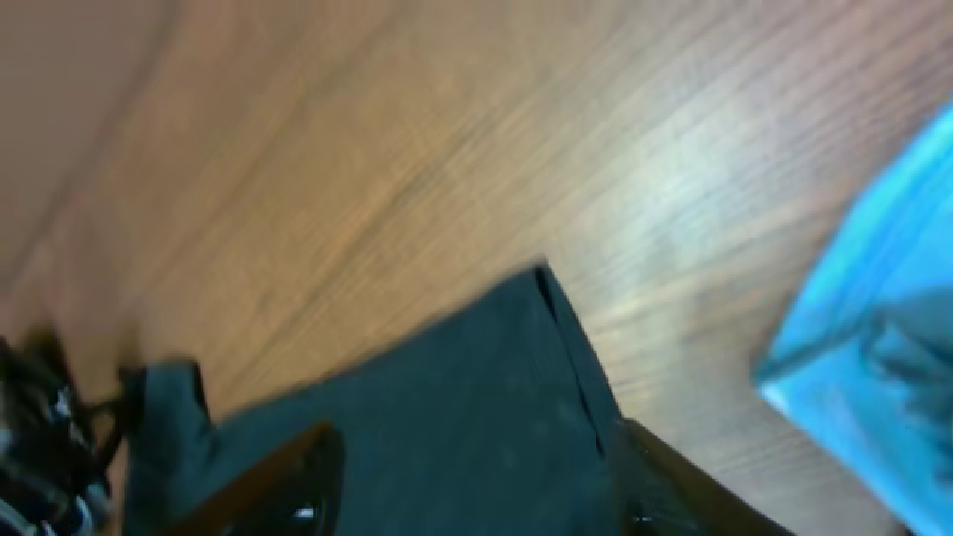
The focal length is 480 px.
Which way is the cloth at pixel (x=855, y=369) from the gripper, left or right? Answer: right
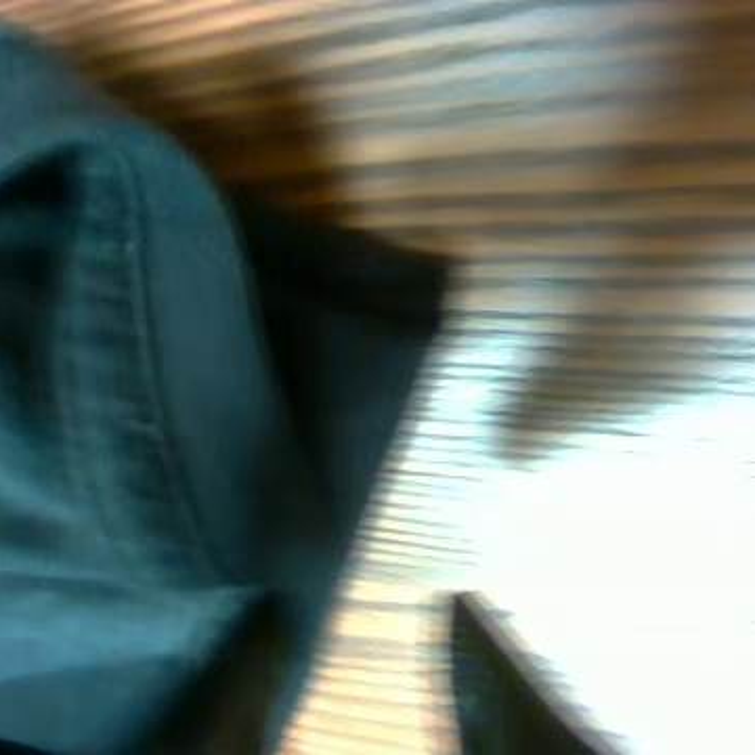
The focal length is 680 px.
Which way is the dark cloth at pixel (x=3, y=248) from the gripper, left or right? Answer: left
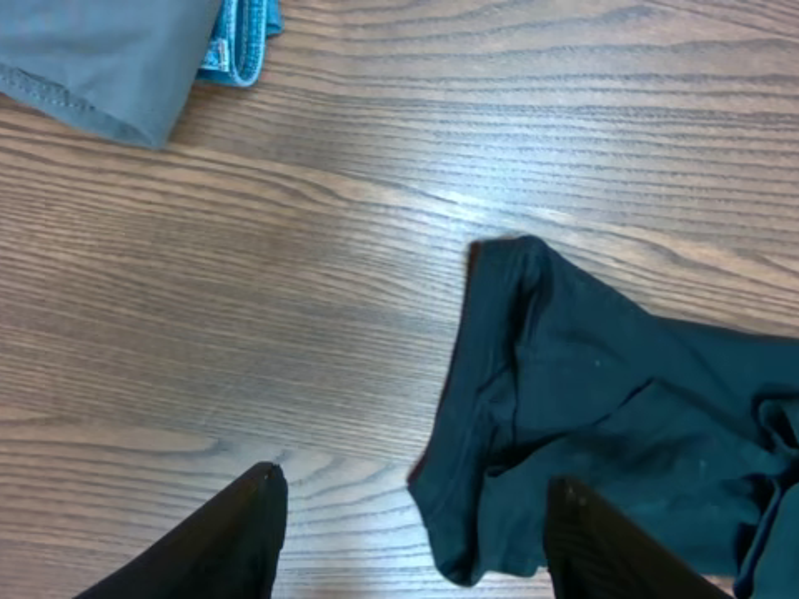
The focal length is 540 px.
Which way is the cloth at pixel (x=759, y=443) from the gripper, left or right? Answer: right
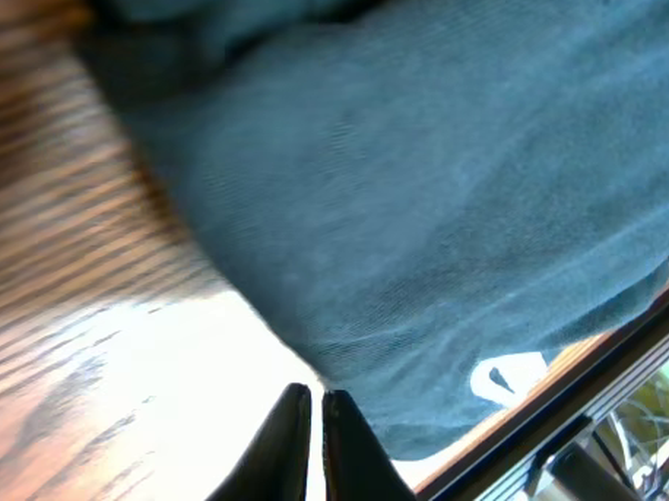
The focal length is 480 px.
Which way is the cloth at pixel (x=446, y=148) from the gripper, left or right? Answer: right
